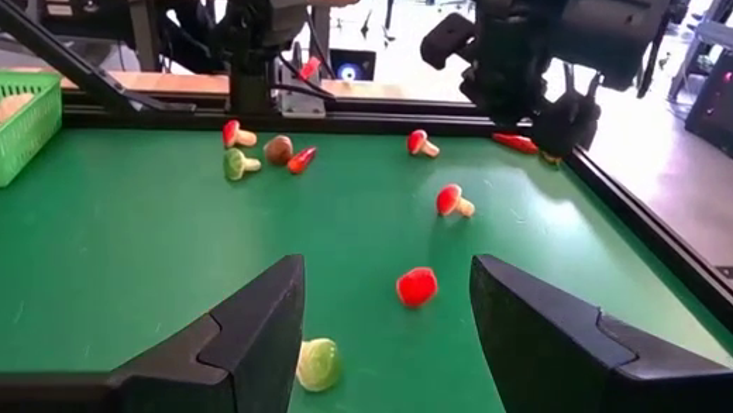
[request] Need the closer of the surface at (393, 245) and the surface at (389, 128) to the camera.
[reply] the surface at (393, 245)
[request] Who is nearer to the camera, the surface at (143, 224) or the surface at (171, 90)?
[reply] the surface at (143, 224)
[request] Could you estimate how far the surface at (723, 261) is from the camera?
[reply] 1.774 metres
[request] Quick one: depth of the surface at (164, 350)?
[reply] 0.063 metres
[request] what depth is the surface at (525, 293) at
[reply] 0.084 metres
